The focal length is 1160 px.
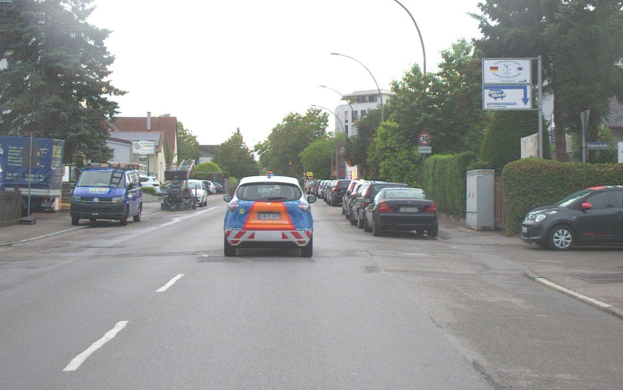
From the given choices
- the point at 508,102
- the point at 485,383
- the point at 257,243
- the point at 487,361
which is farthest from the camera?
the point at 508,102

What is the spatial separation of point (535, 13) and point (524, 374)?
30157 mm

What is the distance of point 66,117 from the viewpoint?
51.5 m

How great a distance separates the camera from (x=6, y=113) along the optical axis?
168 feet

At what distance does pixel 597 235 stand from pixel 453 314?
1347cm

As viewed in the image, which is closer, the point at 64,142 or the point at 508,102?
the point at 508,102

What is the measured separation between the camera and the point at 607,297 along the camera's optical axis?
49.6ft

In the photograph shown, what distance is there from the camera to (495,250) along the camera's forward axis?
26168mm

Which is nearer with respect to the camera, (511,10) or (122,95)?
(511,10)

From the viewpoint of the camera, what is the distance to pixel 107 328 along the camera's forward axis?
1182cm

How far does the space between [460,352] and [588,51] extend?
21.6 m

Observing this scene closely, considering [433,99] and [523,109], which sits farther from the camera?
[433,99]

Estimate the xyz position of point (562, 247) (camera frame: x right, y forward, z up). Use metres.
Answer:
(5.58, 25.85, -1.16)

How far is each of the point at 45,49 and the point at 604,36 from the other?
29192 millimetres

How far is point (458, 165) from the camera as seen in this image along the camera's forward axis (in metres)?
41.6

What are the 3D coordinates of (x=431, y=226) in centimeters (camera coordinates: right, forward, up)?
(312, 3007, -82)

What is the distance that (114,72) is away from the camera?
5242 centimetres

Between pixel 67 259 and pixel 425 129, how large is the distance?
30.1 metres

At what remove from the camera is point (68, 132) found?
50.0m

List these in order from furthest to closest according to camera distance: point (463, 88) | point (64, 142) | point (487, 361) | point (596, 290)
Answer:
point (463, 88) → point (64, 142) → point (596, 290) → point (487, 361)

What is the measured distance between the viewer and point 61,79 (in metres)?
50.9

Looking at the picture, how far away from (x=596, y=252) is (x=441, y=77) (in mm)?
23946

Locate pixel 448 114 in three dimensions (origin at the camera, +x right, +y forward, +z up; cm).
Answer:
(588, 4997, 345)
